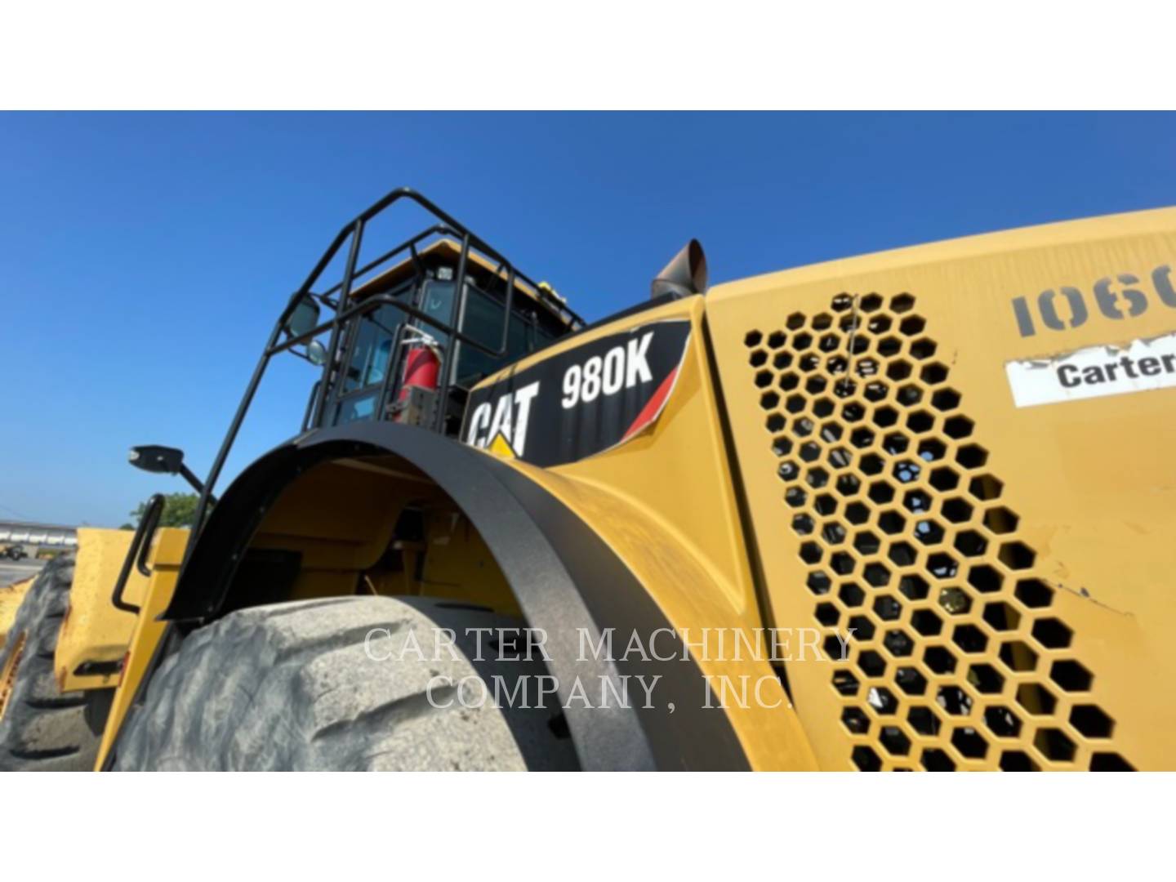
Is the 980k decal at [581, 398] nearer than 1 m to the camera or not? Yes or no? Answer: No.
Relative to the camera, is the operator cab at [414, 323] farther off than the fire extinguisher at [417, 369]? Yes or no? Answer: Yes.
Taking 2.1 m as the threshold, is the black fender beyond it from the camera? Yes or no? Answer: No.
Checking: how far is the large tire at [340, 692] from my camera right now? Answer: Approx. 1.30 m.
